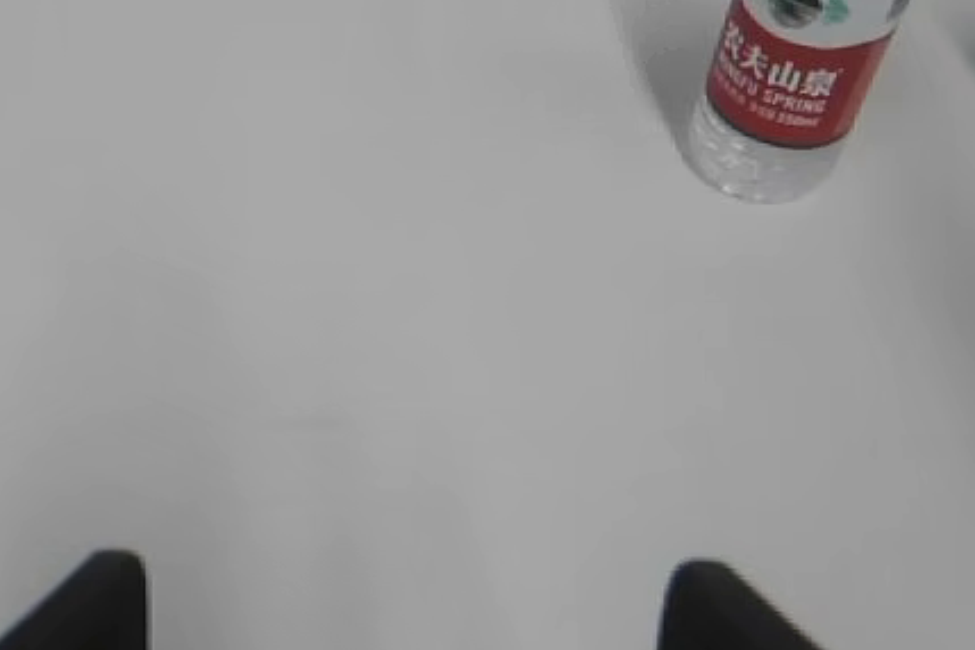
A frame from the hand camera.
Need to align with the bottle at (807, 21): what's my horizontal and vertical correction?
right: 142 mm and up: 26 mm
